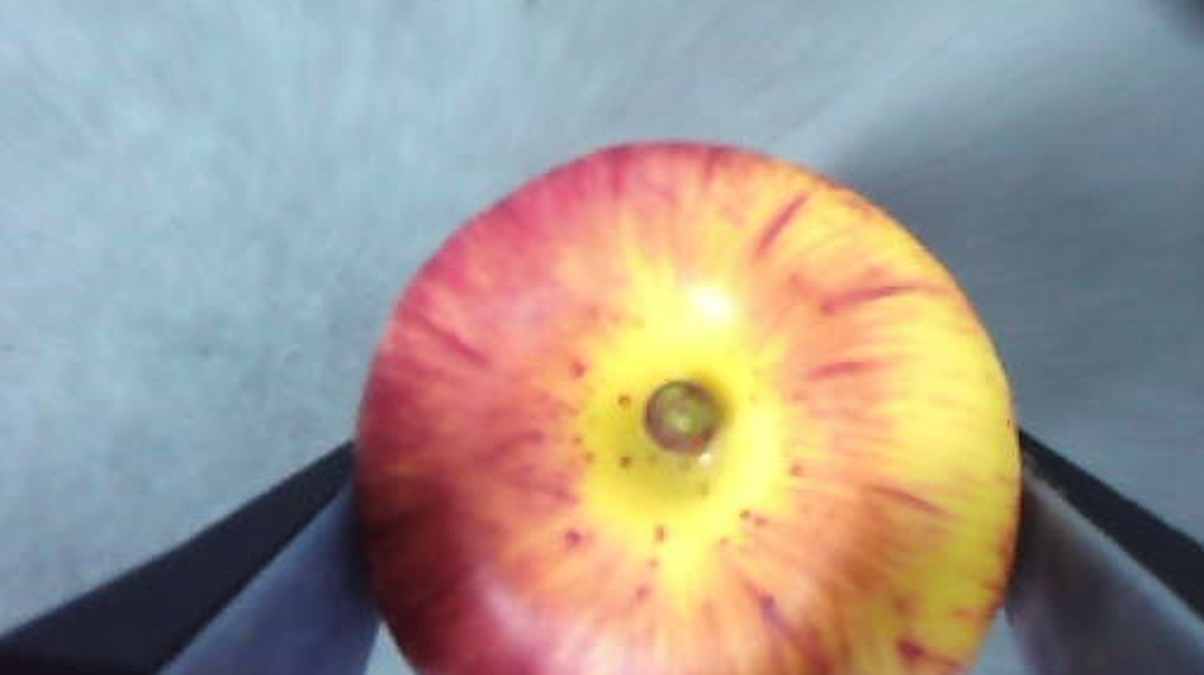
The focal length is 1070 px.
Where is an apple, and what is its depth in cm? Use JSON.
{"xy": [690, 451], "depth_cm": 9.9}
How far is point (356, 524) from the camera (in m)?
0.107
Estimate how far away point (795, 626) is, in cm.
9.5
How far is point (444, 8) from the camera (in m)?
0.235
